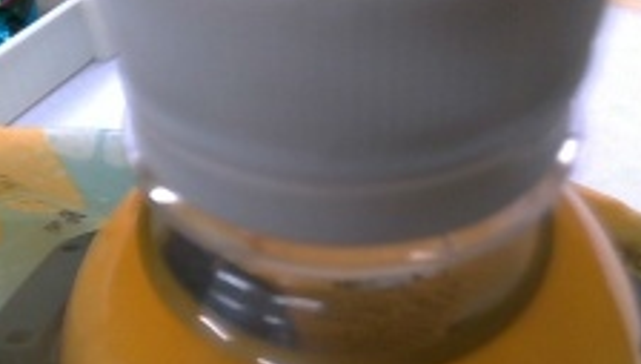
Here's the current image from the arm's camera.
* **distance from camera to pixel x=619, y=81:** 29.7 centimetres
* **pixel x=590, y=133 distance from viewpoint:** 27.3 centimetres
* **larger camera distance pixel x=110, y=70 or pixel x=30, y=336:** pixel x=110, y=70
